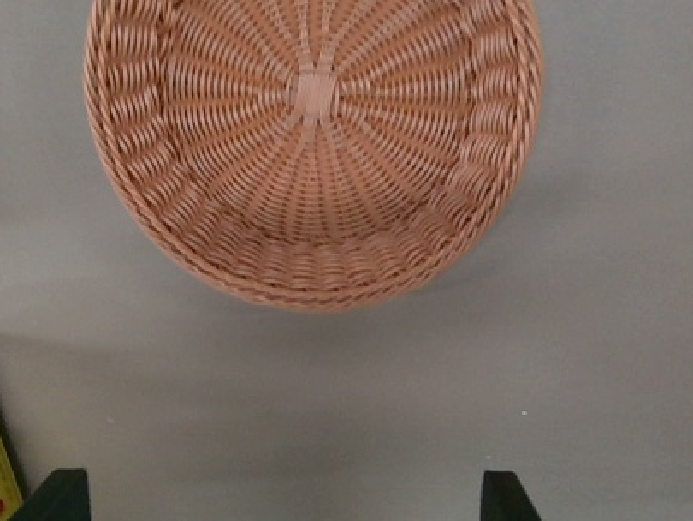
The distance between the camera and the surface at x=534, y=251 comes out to 19.7 in.
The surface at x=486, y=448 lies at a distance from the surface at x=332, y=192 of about 9.9 in.
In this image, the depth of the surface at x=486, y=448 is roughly 21.7 in.
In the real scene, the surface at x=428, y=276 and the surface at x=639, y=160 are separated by 6.9 in, point to point.
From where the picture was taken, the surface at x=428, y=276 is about 17.7 in away.
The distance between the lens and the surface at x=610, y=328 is 20.2 in.
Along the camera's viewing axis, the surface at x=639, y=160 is 18.7 in out.
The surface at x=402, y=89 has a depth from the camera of 18.1 in.
